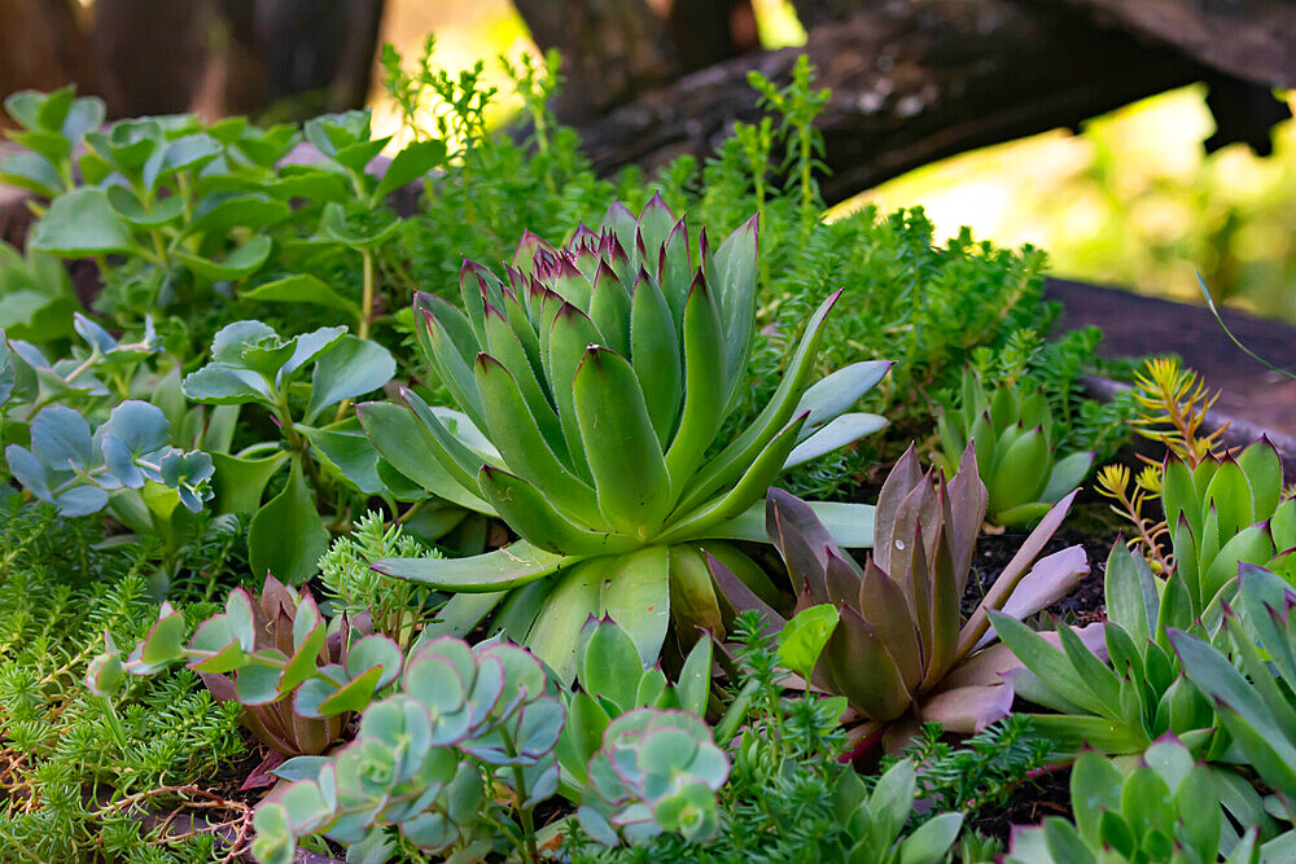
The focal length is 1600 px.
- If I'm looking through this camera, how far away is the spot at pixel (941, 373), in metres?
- 0.504 m
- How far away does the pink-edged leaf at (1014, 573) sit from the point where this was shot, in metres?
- 0.369 m
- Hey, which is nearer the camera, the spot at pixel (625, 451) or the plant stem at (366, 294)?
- the spot at pixel (625, 451)
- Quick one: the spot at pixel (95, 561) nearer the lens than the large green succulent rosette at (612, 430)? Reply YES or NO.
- NO
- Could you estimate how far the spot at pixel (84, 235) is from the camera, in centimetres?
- 53.3 cm
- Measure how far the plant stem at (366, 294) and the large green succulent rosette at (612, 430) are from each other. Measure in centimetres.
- 17.9 cm
